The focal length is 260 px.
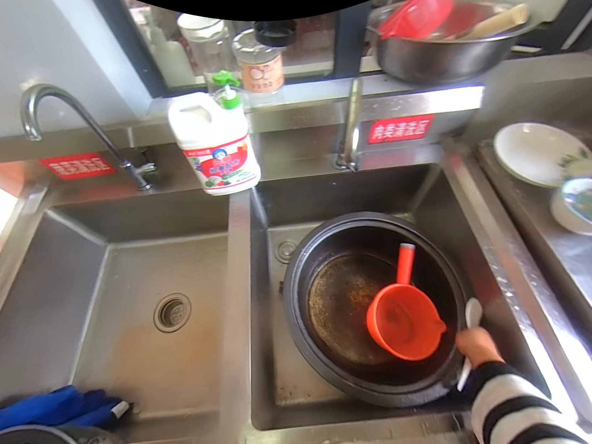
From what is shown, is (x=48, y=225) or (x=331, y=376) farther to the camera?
(x=48, y=225)

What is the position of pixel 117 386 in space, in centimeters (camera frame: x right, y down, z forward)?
(-50.0, 46.1, 72.3)

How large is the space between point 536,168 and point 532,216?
13.9 cm

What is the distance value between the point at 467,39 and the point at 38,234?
1091mm

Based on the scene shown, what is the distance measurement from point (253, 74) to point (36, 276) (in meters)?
0.733

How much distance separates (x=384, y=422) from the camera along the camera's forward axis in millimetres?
422

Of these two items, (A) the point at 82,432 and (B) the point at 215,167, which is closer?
(A) the point at 82,432

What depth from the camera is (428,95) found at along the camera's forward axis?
23.06 inches

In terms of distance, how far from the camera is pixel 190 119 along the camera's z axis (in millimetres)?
487

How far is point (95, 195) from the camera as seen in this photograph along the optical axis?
841mm

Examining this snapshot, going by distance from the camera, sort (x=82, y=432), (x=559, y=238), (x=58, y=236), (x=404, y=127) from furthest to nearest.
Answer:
(x=58, y=236) → (x=404, y=127) → (x=559, y=238) → (x=82, y=432)

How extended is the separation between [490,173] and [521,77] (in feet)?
0.971

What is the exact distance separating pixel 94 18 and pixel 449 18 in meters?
0.789

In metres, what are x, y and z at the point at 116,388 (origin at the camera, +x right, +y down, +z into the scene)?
(-0.502, 0.465, 0.720)

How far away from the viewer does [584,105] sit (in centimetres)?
59.9

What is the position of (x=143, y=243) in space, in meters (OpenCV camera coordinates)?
(-0.539, 0.075, 0.909)

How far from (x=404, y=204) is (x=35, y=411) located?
1078 mm

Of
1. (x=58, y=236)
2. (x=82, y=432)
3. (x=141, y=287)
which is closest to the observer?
(x=82, y=432)

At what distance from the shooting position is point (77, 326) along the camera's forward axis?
75.9 cm

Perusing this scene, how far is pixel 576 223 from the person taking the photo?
0.477 metres

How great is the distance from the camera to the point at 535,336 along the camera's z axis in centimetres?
46.2

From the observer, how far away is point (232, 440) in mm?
426

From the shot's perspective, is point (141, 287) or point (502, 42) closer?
point (502, 42)
